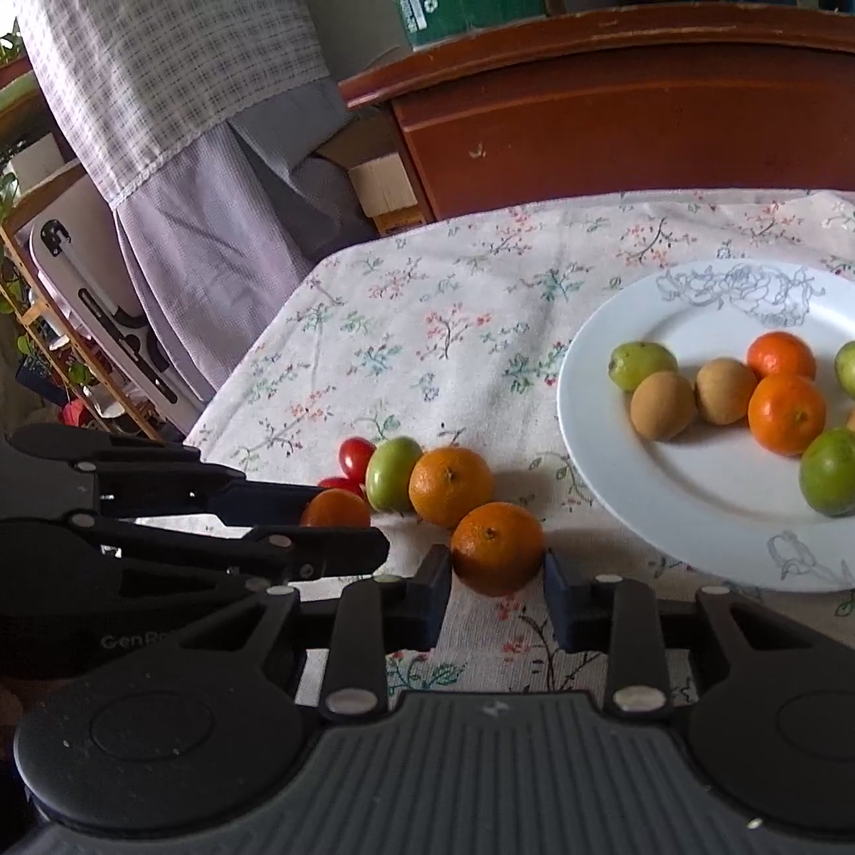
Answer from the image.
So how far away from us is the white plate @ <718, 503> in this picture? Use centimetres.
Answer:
Around 17.2 centimetres.
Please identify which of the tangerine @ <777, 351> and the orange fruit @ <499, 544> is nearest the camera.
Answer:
It's the orange fruit.
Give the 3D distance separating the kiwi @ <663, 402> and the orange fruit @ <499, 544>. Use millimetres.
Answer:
I get 92 millimetres.
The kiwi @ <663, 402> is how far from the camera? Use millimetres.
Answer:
Close to 187 millimetres.
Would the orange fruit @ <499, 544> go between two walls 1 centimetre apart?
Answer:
no
